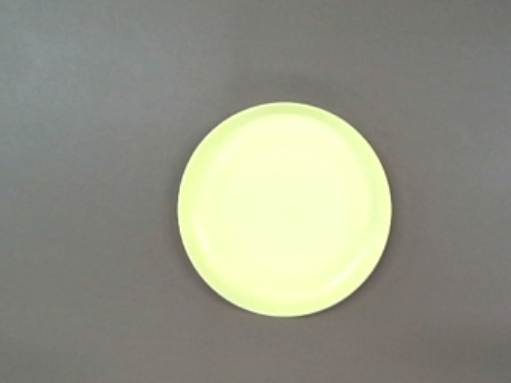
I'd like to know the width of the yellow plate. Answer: 18.4 centimetres
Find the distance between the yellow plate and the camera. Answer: 53.4 centimetres
